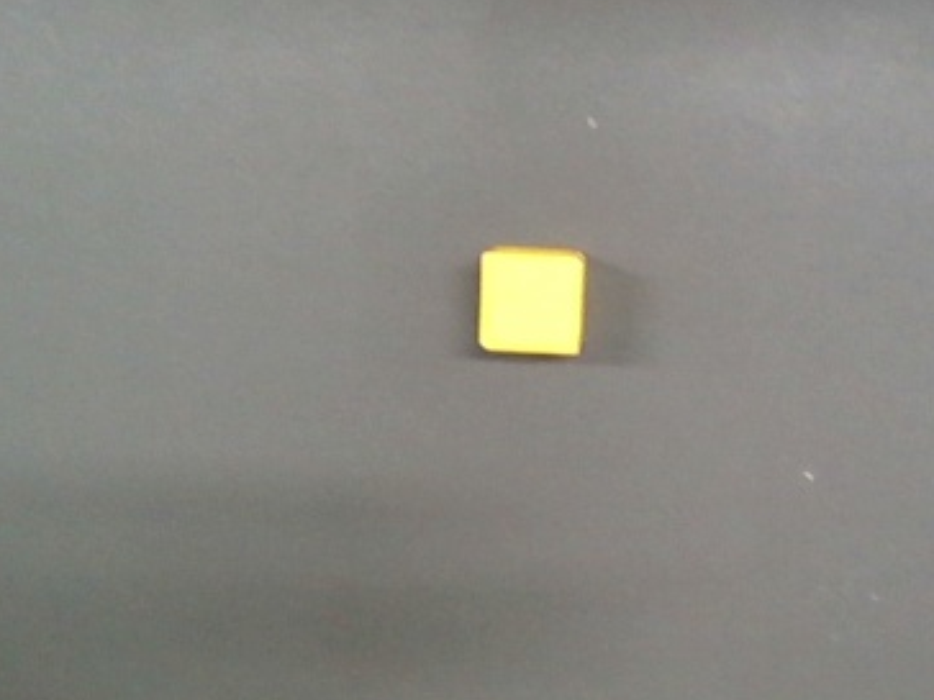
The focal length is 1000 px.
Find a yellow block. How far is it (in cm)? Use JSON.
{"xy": [532, 311], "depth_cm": 51.5}
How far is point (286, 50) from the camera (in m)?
0.534
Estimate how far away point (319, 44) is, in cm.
53.3
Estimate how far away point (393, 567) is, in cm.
58.8
